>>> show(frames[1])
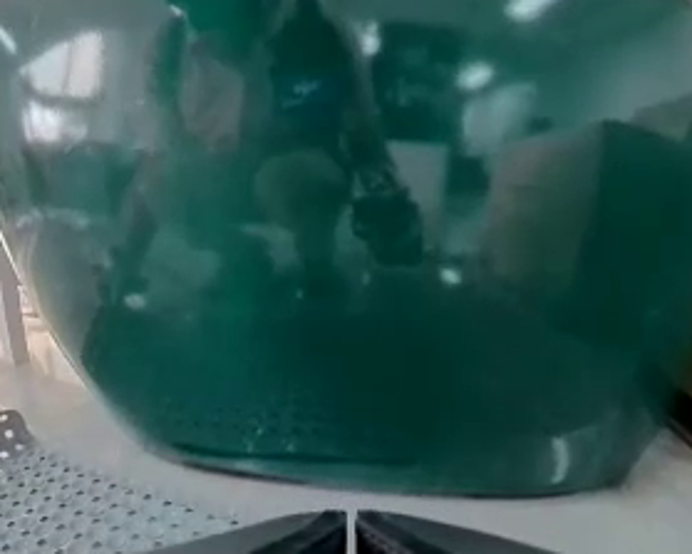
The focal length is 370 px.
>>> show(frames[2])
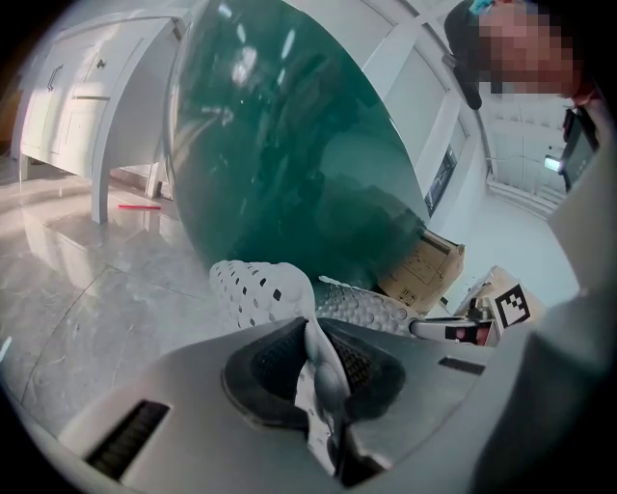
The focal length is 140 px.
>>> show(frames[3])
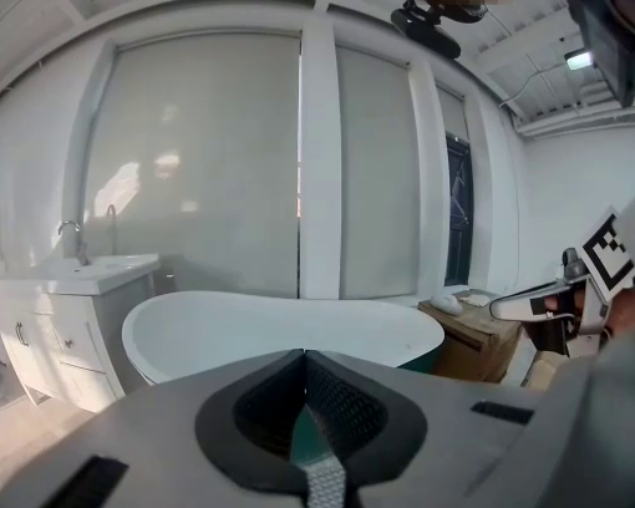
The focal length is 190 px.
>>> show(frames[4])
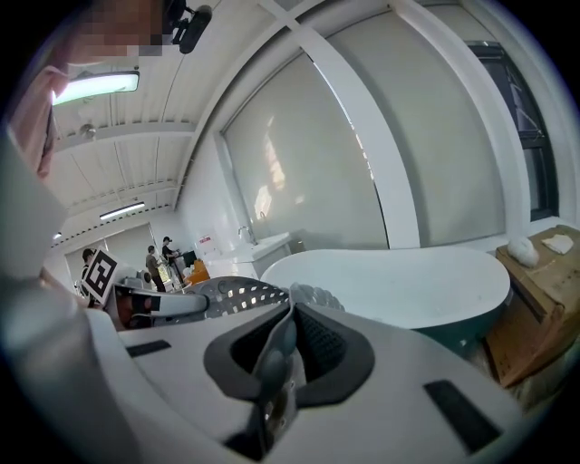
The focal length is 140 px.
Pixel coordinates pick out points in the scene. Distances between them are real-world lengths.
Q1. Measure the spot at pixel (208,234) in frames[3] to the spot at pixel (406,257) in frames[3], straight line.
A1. 56.2 in

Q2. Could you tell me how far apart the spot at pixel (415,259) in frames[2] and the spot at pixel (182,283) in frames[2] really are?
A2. 40.9 in

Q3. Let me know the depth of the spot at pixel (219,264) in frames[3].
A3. 41.6 in

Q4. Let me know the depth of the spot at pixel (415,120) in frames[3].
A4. 53.8 in

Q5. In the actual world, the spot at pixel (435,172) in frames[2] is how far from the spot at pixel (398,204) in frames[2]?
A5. 55.3 in

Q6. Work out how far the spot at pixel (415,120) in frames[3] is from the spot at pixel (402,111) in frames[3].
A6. 5.7 in

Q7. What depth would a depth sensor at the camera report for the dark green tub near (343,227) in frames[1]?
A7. 11.8 in

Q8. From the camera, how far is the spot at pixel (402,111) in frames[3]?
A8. 51.9 in

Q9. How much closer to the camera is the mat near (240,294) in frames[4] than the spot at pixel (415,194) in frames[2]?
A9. 7.8 in

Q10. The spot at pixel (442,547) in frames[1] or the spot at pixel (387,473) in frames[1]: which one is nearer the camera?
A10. the spot at pixel (442,547) in frames[1]

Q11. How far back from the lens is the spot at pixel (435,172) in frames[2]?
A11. 43.2 in

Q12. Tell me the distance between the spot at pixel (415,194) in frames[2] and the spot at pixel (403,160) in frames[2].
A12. 5.4 in

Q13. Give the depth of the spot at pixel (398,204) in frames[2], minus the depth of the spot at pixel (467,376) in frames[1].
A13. 1.9 in

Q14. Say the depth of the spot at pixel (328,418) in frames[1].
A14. 14.0 in

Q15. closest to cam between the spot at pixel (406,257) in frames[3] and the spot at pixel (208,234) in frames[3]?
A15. the spot at pixel (208,234) in frames[3]

